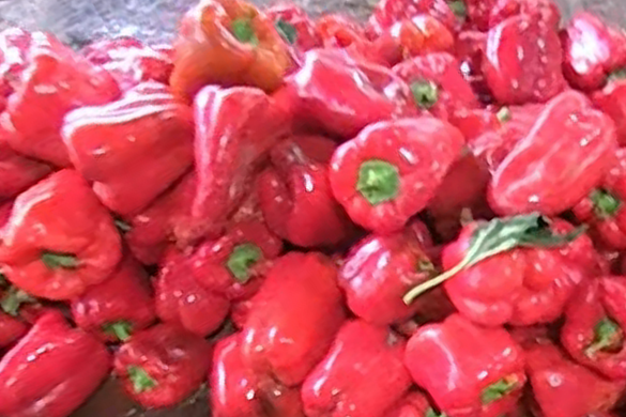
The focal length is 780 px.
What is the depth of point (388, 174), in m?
0.57
